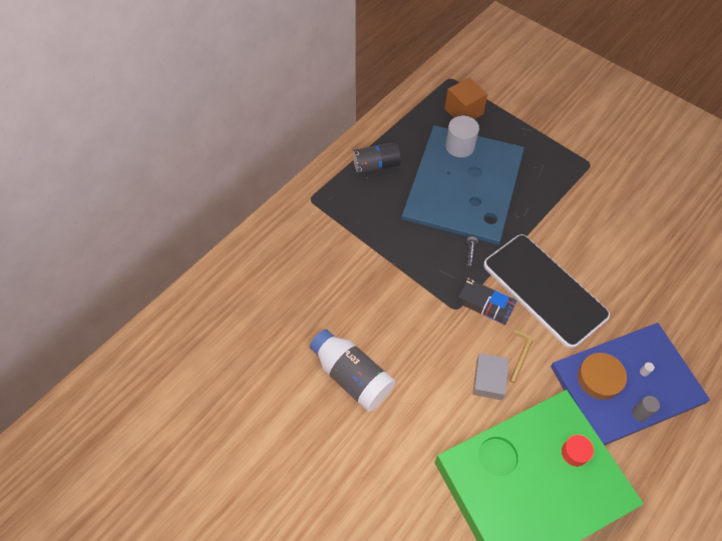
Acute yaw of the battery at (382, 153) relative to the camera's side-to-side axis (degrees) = 14
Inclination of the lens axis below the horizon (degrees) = 60
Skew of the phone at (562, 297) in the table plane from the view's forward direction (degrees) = 39
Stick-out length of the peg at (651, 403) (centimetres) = 3.4
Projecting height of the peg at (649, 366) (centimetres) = 1.6
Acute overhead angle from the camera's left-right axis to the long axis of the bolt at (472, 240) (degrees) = 79
